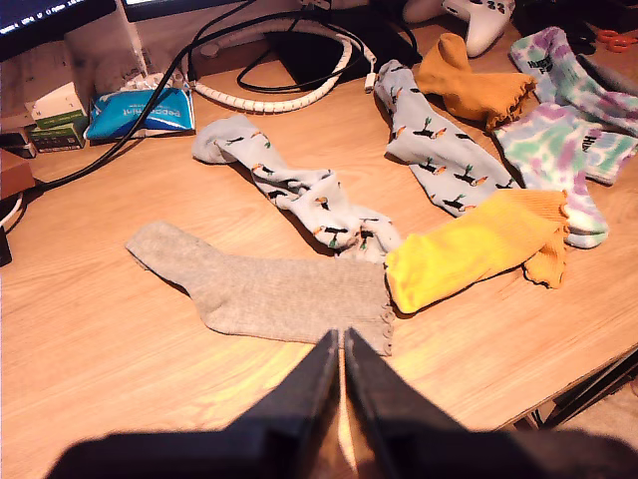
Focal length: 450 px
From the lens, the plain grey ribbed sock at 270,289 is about 37.8cm away.
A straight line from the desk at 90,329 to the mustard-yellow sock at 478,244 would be 32.9cm long.
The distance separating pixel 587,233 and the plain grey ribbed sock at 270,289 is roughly 28.6cm.
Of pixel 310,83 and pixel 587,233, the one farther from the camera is pixel 310,83.
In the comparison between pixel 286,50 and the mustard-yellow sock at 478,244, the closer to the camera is the mustard-yellow sock at 478,244.
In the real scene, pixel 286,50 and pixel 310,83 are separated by 8.9cm, point to point.
